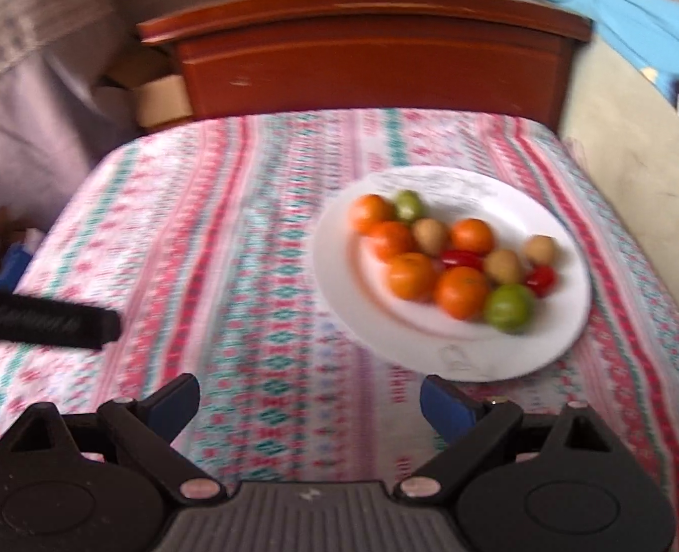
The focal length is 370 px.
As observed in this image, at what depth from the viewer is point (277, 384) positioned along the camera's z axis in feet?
0.694

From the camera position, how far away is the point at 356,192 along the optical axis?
31.0 cm

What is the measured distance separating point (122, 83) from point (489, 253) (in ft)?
2.003

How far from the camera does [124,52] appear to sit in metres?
0.521

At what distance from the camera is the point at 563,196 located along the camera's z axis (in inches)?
12.51

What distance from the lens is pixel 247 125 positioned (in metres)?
0.401

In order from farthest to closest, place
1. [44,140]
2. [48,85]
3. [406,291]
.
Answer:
1. [44,140]
2. [48,85]
3. [406,291]

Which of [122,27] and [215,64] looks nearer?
[215,64]

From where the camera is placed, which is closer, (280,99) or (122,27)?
(280,99)

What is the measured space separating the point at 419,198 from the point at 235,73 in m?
0.263

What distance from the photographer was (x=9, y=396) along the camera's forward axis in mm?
194

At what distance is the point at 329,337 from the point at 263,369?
0.152 feet

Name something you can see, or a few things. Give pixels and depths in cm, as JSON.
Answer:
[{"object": "white plate", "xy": [561, 315], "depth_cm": 21.9}, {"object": "fruits", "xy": [453, 257], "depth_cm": 24.6}]

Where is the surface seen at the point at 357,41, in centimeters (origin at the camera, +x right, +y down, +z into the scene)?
(2.4, -25.0, 34.3)

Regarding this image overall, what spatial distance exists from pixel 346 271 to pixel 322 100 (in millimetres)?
244

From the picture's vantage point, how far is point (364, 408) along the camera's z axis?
199 millimetres

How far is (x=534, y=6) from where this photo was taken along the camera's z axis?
0.282 metres

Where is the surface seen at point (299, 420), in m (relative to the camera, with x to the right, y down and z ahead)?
(-0.022, 0.080, 0.196)
